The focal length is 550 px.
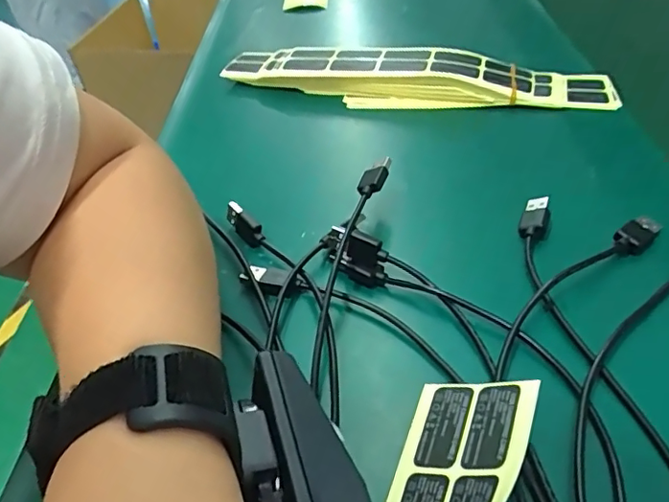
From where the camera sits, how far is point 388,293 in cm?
28.3

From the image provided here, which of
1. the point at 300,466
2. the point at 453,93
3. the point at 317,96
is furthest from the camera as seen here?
the point at 317,96

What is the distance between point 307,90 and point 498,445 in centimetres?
33.1

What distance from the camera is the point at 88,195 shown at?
0.747 ft

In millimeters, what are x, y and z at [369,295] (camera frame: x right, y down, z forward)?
(18, 23, 285)

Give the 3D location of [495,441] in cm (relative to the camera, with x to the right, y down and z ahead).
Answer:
(5.9, 7.0, 20.1)

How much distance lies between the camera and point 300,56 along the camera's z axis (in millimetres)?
457

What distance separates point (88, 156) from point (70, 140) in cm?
1.7

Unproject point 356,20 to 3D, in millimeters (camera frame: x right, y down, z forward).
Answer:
(46, -494, 1171)

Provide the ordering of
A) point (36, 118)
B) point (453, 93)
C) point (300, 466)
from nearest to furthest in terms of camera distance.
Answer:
point (300, 466)
point (36, 118)
point (453, 93)

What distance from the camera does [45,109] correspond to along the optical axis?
0.21 metres

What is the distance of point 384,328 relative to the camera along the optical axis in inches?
10.59

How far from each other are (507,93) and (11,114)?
321mm

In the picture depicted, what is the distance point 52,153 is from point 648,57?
57.9 centimetres

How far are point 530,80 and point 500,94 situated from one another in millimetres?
31

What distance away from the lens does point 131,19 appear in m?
1.35

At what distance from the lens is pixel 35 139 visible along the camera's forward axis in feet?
0.68

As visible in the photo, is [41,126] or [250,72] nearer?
[41,126]

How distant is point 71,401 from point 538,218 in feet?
0.81

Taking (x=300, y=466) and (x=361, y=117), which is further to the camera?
(x=361, y=117)

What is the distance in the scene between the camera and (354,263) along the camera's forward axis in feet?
0.93

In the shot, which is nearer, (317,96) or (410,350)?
(410,350)

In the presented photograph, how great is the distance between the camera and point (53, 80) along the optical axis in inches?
8.44
